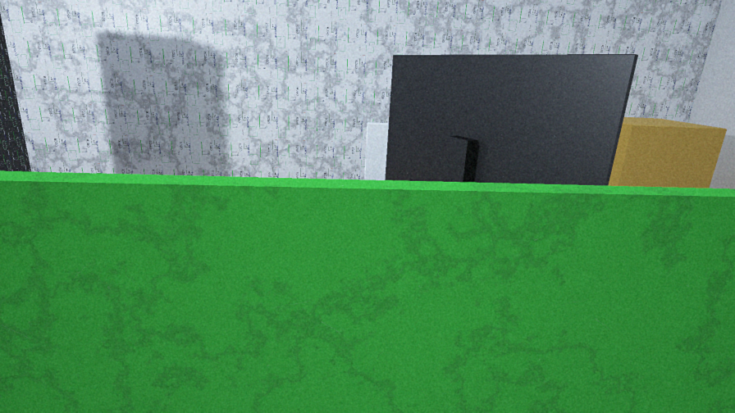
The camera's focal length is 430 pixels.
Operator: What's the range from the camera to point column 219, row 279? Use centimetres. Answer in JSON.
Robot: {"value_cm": 24.6}
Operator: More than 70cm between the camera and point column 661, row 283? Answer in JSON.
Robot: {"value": false}
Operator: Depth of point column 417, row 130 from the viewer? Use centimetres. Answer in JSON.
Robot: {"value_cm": 95.7}
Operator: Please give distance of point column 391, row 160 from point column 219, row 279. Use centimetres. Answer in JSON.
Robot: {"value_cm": 84.1}
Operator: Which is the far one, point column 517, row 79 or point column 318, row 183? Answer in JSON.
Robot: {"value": "point column 517, row 79"}
